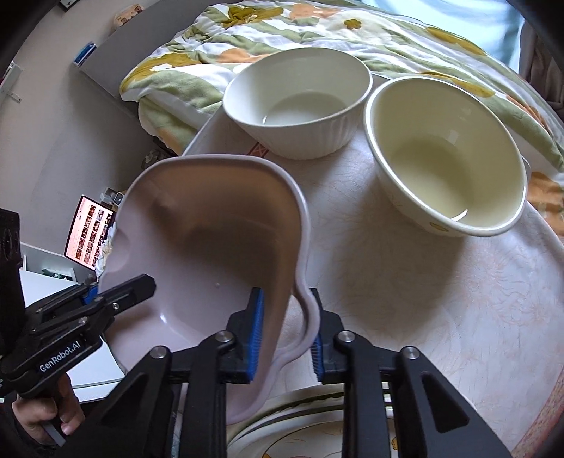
1. Distance between the cream bowl located at (448, 158) and the dish located at (211, 240) please
Give it in centimeters. Digits only.
19.9
2. Which of the dish located at (211, 240) and the round table located at (423, 282) is the camera farther from?
dish
3. The white ribbed bowl located at (300, 102) is further than the cream bowl located at (448, 158) by how much in centimeters? Digits only.
5.1
4. The spot at (201, 192) — depth in centimeters? Digits only.
14.4
5. Distance from camera to the spot at (129, 132): does it exceed 30 cm?
Yes.
6. For this image, determine the depth of the spot at (131, 91). Give it in centimeters. Digits only.
42.0
